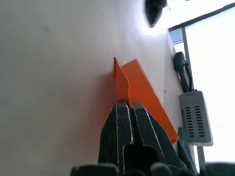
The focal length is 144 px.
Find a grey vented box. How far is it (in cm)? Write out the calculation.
Pixel: (196, 117)
Edges: (183, 122), (207, 117)
Size in pixels = √((207 - 183)² + (122 - 117)²) = 25 px
Actual size ≈ 8.0 cm
Depth = focal length × actual size / size in pixels = 144 × 8.0 / 25 = 46.1 cm
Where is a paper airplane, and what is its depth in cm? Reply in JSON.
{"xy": [147, 91], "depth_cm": 14.4}
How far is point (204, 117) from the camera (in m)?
0.478
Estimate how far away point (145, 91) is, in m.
0.144
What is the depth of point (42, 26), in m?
0.117
